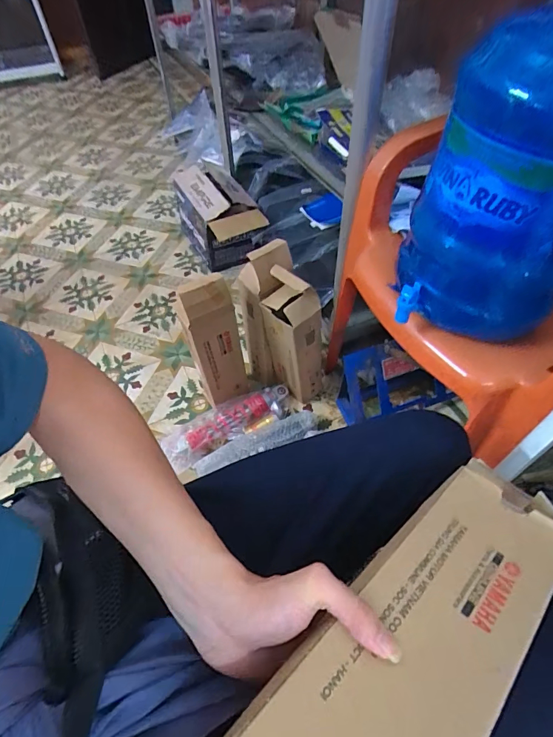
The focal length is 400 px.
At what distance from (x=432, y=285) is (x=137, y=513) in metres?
0.49

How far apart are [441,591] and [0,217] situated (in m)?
1.70

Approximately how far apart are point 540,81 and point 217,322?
0.58 m

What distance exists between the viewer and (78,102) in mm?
1774

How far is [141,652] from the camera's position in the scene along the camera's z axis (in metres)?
0.31

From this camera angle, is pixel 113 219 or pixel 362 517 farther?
pixel 113 219

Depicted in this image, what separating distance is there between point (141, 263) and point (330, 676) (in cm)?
129.5

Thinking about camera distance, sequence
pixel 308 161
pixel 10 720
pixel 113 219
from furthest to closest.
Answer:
pixel 113 219
pixel 308 161
pixel 10 720

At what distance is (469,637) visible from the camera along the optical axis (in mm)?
282

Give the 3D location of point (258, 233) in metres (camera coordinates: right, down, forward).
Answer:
(-0.055, -0.405, 1.203)

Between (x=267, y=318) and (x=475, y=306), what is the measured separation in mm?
396

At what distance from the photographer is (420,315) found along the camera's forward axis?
2.066 ft

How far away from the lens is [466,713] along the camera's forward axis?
24.6 cm

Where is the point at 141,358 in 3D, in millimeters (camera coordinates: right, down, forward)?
(-382, -28, 1140)

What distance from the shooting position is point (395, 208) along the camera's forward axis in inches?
29.42

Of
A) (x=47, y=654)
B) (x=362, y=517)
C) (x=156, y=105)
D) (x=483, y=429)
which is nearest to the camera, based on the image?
(x=47, y=654)

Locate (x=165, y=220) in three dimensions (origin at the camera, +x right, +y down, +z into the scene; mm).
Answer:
(-390, -520, 1412)

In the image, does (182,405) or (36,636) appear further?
(182,405)

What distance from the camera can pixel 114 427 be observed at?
12.71 inches

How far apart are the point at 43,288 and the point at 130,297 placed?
0.29 m

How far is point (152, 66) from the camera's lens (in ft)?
5.17

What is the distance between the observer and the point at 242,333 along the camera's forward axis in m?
1.19

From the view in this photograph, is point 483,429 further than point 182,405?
No
